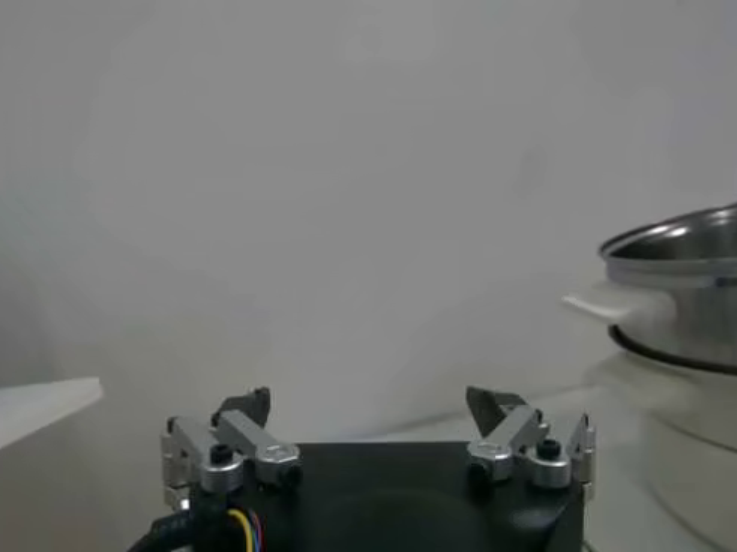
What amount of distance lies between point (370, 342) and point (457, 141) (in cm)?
28.7

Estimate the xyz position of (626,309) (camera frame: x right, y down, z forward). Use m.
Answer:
(0.170, 0.022, 0.336)

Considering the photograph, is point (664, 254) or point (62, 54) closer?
point (664, 254)

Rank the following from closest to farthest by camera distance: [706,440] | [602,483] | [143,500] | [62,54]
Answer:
[706,440], [602,483], [62,54], [143,500]

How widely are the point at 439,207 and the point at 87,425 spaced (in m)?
0.577

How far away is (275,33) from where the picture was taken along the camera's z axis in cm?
62.3

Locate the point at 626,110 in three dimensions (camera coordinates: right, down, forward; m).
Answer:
(0.328, -0.211, 0.650)

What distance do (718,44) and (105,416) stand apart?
3.097ft

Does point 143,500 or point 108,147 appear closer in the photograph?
point 108,147

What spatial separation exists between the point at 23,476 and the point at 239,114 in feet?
1.986

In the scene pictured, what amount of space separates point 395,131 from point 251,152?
188 mm

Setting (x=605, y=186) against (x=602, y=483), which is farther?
(x=605, y=186)

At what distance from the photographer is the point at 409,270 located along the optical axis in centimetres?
66.4

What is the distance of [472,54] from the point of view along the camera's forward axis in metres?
0.634

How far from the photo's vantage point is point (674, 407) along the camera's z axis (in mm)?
335

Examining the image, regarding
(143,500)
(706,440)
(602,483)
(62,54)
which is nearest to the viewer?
(706,440)

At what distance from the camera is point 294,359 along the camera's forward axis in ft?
2.208

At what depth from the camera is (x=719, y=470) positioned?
0.331 m

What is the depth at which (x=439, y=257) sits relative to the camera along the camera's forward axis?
2.175 feet

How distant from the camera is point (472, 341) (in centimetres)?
67.9

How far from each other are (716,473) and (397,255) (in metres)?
0.409

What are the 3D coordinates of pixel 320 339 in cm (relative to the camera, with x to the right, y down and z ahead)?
(-6.6, 8.7, 67.1)

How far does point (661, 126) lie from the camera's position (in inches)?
25.78
